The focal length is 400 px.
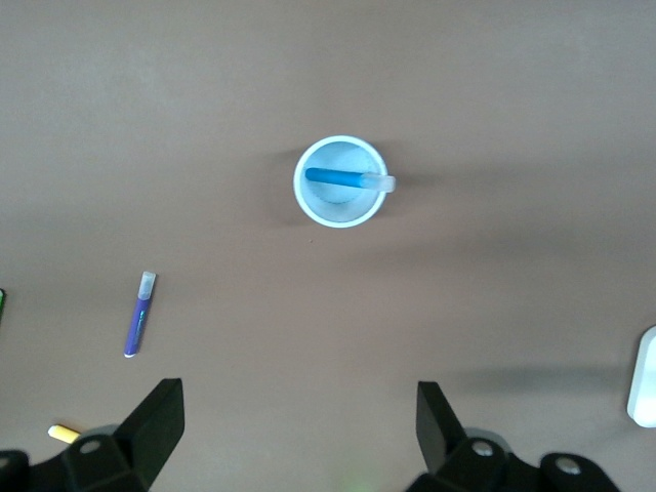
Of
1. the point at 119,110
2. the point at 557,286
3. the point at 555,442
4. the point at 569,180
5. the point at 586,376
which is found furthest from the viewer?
the point at 555,442

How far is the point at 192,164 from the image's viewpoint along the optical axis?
47.5cm

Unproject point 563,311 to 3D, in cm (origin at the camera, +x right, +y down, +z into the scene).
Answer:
(32.0, 8.7, 54.1)

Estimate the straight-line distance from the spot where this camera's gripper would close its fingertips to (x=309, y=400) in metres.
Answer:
0.454

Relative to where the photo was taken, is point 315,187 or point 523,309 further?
point 523,309

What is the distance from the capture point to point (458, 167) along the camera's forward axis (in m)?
0.479

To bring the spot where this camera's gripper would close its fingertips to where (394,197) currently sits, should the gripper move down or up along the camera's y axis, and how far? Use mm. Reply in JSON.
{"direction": "up", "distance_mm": 122}

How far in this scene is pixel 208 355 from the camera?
0.560 meters

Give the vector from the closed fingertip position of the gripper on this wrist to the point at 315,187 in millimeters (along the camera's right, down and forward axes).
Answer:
(-8, -133, 317)

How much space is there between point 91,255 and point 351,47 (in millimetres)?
412

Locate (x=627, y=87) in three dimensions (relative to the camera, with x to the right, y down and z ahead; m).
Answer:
(0.340, -0.183, 0.450)

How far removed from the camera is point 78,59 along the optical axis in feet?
1.436

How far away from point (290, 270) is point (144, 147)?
0.231 meters

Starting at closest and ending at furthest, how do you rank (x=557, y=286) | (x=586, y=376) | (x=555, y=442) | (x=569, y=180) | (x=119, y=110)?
(x=119, y=110)
(x=569, y=180)
(x=557, y=286)
(x=586, y=376)
(x=555, y=442)

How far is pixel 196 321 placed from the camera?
543 mm

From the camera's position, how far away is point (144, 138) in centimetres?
46.5

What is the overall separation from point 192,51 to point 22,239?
1.068ft

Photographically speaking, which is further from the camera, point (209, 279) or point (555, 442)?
point (555, 442)

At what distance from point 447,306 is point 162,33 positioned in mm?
478

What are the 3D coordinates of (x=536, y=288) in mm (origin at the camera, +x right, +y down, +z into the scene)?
(277, 55, 530)

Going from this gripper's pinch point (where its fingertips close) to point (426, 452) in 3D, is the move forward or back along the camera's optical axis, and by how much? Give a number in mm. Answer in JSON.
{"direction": "back", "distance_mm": 33}

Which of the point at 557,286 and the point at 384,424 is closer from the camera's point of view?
the point at 557,286

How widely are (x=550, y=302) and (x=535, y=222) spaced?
11.9cm

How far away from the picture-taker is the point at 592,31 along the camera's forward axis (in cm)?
43.1

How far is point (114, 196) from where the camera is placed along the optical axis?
487 mm

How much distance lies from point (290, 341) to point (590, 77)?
0.491 m

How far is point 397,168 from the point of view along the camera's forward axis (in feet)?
1.570
